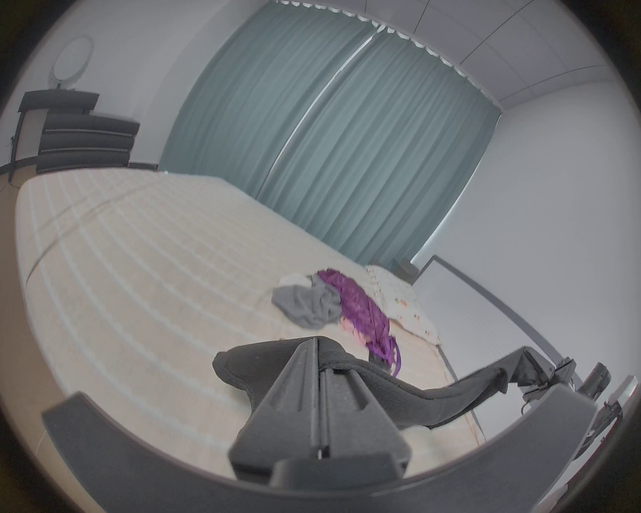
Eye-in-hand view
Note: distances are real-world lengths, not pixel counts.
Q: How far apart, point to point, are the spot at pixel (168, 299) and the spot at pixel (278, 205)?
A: 1.47 m
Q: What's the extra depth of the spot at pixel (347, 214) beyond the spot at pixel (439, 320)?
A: 0.68 m
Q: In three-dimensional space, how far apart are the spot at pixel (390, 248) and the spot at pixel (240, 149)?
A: 1.85 m
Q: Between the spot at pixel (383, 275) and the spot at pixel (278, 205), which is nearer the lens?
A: The spot at pixel (383, 275)
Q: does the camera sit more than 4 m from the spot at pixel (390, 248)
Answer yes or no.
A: No
